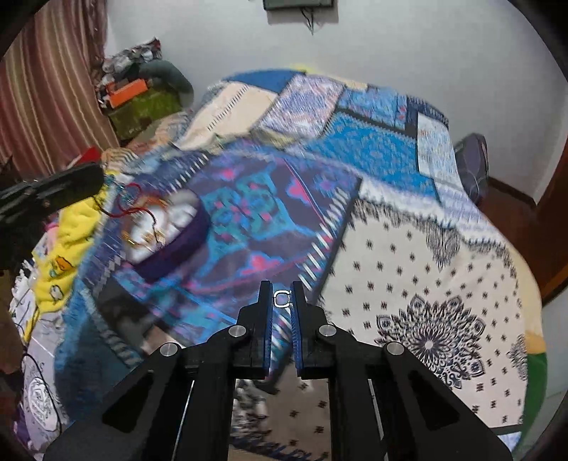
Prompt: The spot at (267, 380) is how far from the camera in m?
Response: About 0.134 metres.

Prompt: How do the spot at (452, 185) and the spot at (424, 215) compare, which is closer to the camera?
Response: The spot at (424, 215).

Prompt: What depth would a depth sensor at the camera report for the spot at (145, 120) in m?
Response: About 1.002 metres.

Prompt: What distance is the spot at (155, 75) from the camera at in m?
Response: About 1.048 metres.

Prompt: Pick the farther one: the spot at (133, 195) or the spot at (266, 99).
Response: The spot at (266, 99).

